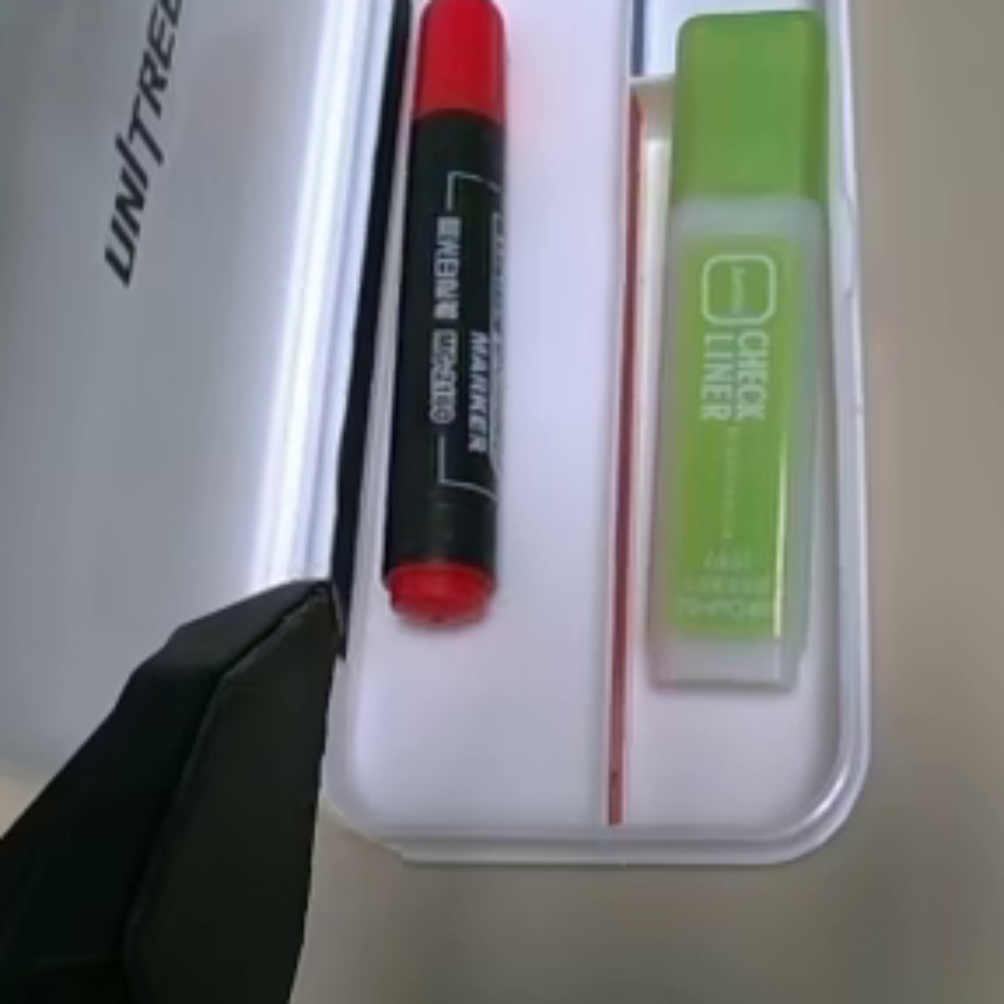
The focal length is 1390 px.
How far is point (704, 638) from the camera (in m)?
0.21
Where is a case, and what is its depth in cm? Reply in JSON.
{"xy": [124, 316], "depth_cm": 19.5}
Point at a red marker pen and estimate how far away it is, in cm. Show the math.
Pixel: (442, 491)
Edge pixels: (398, 306), (496, 309)
Size in the image = √((496 - 398)² + (309 - 306)²) = 98 px
True size ≈ 1.7 cm
Distance from the camera = focal length × true size / size in the image = 1390 × 1.7 / 98 = 24.1 cm
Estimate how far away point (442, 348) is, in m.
0.23
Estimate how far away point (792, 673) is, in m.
0.21
